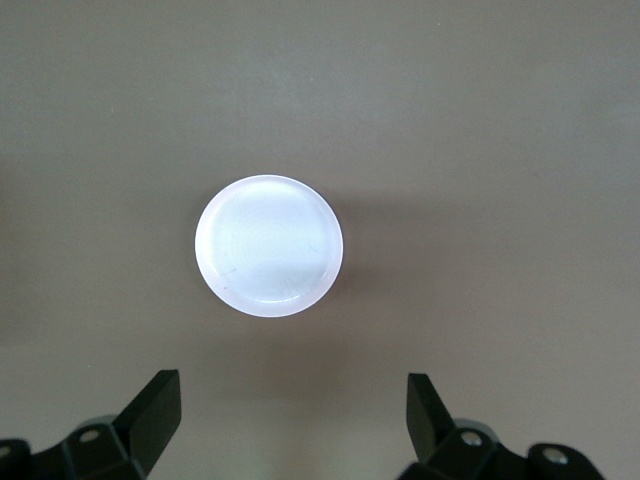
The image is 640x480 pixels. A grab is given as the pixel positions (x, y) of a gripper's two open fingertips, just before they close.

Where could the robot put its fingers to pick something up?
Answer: [[317, 266], [342, 276]]

